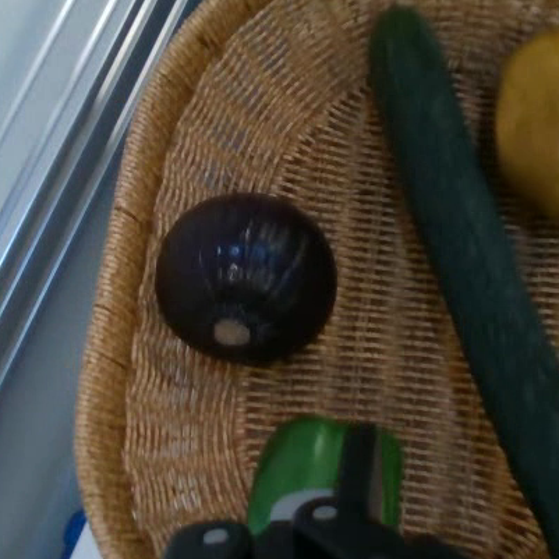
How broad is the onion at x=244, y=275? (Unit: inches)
Maybe 3.0 inches.
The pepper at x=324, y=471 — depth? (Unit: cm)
Its depth is about 33.4 centimetres.
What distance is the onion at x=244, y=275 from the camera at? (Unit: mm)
The depth is 356 millimetres.
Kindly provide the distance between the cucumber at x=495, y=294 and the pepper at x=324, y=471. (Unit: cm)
I get 10.2 centimetres.
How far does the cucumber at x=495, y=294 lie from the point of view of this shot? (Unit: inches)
It's about 14.0 inches away.
